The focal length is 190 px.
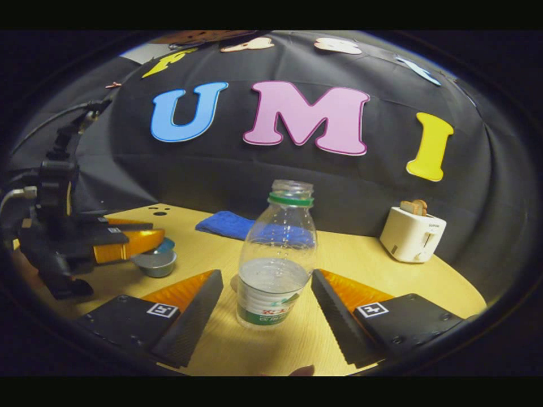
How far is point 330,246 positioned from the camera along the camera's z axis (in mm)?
524

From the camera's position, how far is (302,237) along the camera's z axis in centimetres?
14.2

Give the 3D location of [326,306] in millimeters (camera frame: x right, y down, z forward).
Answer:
(38, 76, 102)

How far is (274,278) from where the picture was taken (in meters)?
0.141

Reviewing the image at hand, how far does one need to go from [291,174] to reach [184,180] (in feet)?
1.375

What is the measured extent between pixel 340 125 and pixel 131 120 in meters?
0.897

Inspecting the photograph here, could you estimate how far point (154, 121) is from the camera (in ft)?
2.025

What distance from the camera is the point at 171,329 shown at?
54 millimetres

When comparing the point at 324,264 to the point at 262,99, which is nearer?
the point at 324,264

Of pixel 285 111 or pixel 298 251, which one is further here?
pixel 285 111

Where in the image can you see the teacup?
(155, 264)

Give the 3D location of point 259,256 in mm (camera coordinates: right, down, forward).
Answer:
(-9, 49, 145)

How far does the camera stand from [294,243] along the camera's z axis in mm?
141

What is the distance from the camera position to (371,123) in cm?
52.8

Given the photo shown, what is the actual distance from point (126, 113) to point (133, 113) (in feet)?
0.186

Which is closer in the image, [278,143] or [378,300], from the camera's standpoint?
[378,300]

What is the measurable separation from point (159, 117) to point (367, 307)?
896 mm

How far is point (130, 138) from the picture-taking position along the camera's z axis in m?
0.636

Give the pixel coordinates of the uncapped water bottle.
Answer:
[274,265]
